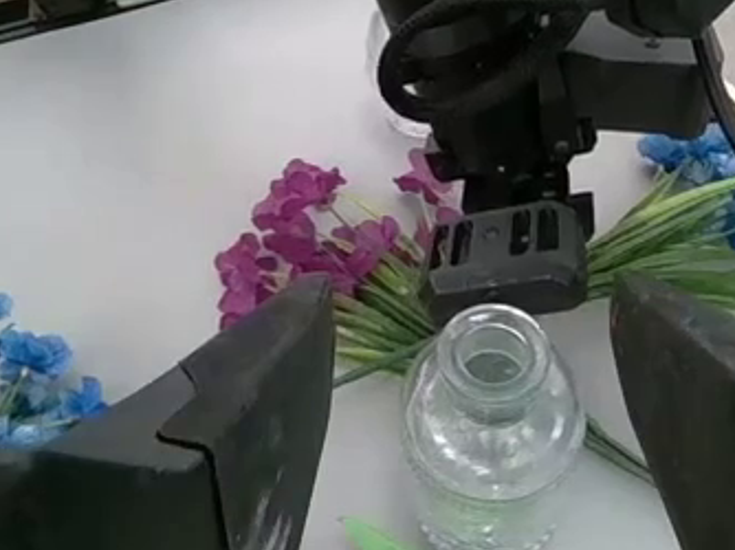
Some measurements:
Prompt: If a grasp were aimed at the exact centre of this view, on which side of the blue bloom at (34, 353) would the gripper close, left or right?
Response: right

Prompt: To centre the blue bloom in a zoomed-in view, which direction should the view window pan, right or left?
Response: left

